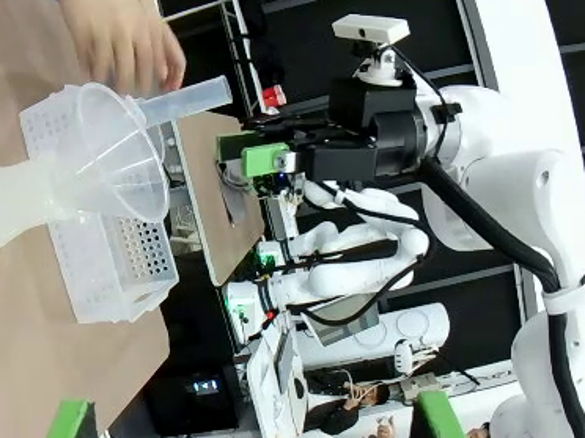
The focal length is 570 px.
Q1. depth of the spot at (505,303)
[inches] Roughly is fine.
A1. ~186 in.

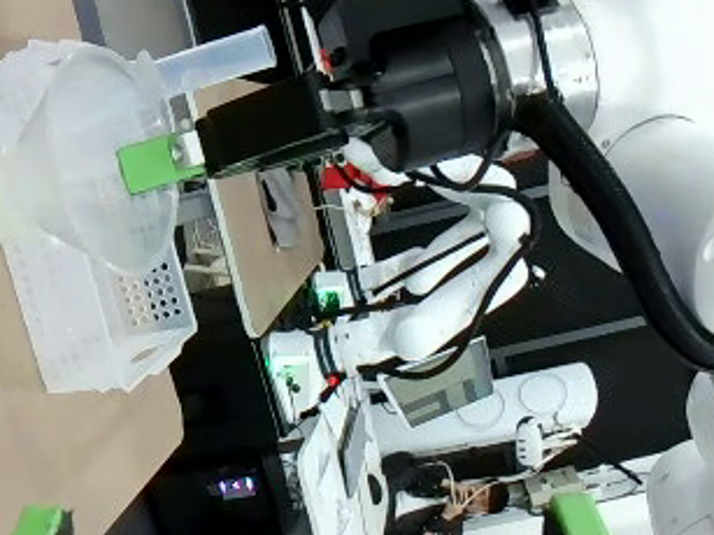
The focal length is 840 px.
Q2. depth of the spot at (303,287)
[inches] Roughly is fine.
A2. ~100 in.

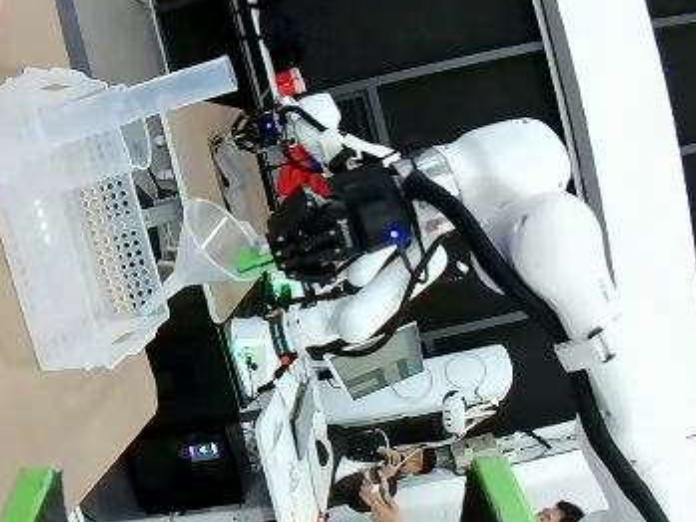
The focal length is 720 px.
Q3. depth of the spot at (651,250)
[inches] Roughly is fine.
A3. ~177 in.

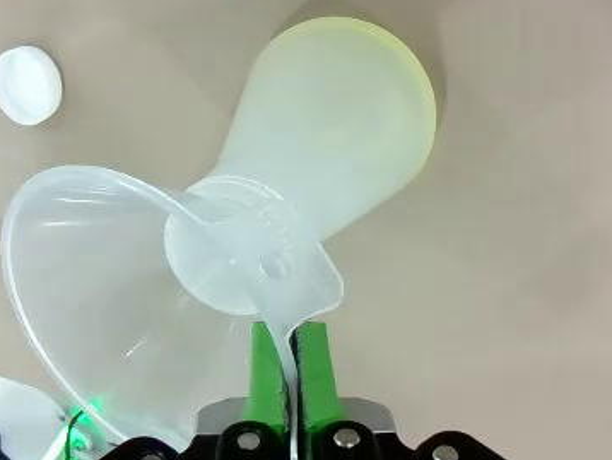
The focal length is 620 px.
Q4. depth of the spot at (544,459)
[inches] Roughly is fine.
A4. ~16 in.

